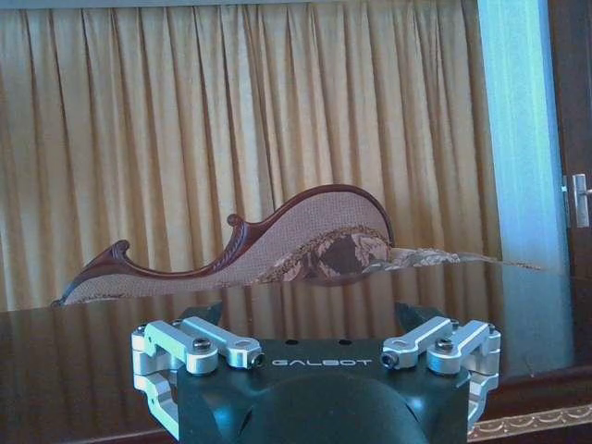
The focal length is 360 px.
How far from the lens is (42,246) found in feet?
7.15

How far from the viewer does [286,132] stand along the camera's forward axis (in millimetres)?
2349

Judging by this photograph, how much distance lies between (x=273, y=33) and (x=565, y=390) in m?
2.52

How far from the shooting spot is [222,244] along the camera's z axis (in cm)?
227.7

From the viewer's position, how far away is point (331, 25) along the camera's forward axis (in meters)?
2.39

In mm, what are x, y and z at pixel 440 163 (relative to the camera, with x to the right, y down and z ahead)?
(1013, -417, 2457)

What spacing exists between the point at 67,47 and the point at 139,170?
2.815ft

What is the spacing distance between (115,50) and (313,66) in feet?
4.07

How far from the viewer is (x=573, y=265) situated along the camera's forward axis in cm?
156.8

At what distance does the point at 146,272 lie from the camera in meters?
1.74

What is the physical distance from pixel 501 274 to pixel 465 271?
0.06m

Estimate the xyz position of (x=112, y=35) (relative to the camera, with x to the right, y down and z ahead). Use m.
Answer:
(-1.107, -1.165, 2.211)

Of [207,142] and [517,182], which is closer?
[517,182]

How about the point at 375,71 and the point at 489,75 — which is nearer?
the point at 489,75

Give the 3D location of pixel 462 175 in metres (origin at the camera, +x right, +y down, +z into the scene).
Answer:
(1.173, -0.337, 2.472)

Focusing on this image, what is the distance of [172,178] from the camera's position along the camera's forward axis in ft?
7.36

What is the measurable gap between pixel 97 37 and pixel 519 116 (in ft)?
8.07

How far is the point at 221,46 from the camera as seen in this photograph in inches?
89.50

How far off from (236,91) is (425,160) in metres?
1.32

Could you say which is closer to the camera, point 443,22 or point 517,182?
point 517,182

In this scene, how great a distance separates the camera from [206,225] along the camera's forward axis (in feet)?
7.44
